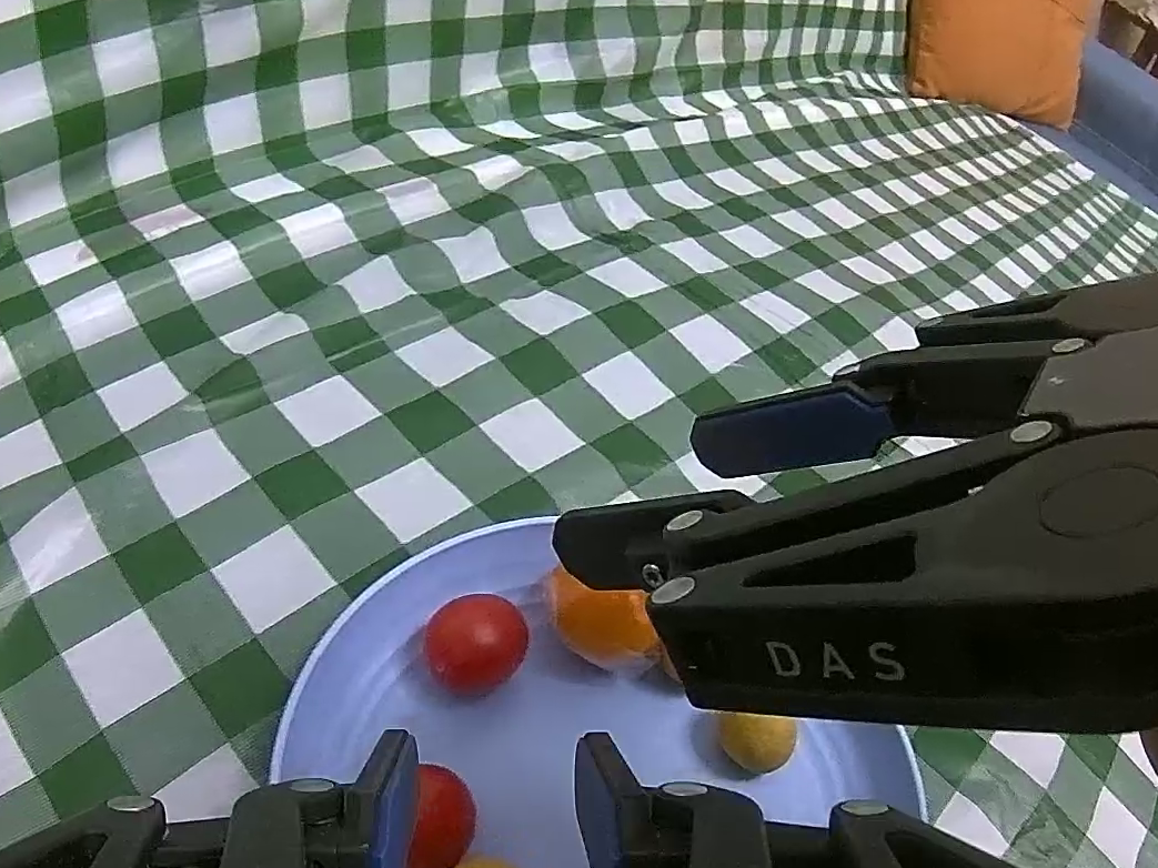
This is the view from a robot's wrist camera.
* **width of the red tomato located at (476, 639):** 3.3 centimeters
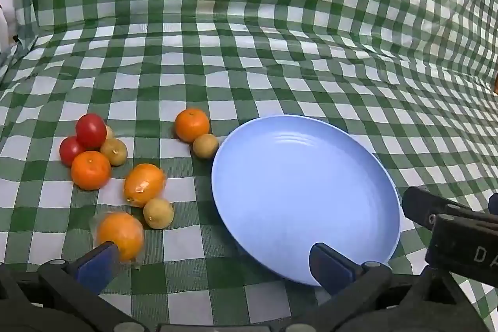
* **width of the small fruit located at (157, 210):** 2.6 centimeters
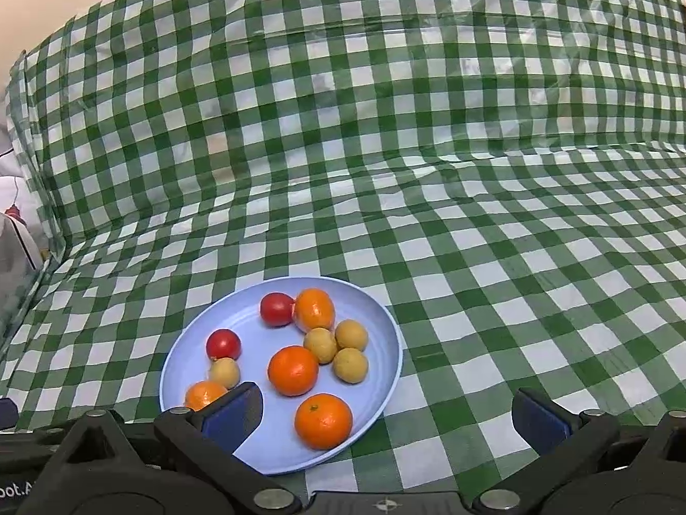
* **width of the orange fruit located at (324, 420):** 3.8 centimeters
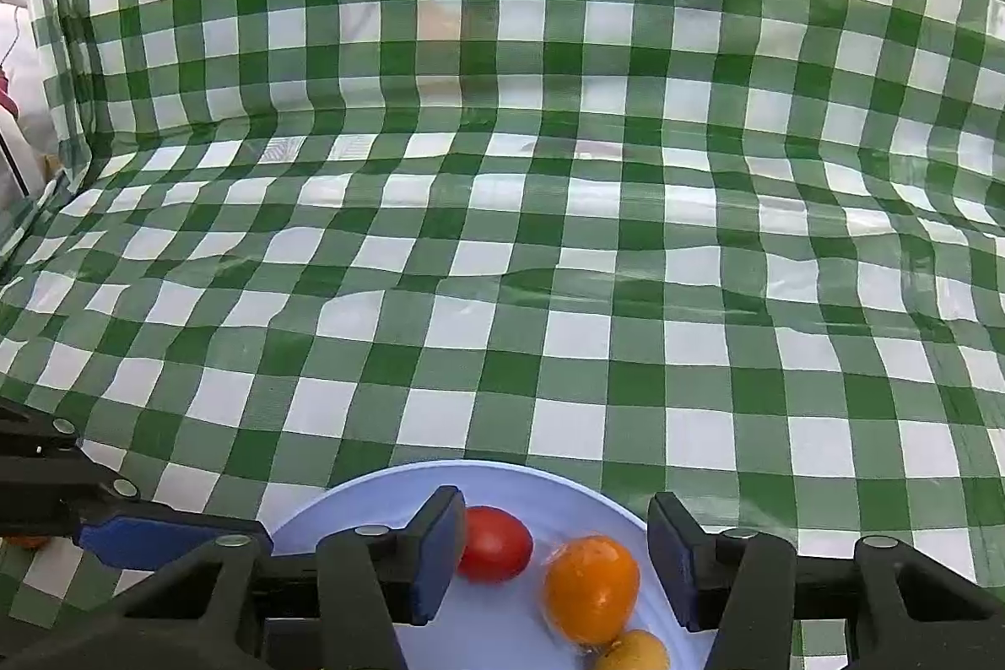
* **width of the orange located at (593, 572):** 3.4 centimeters
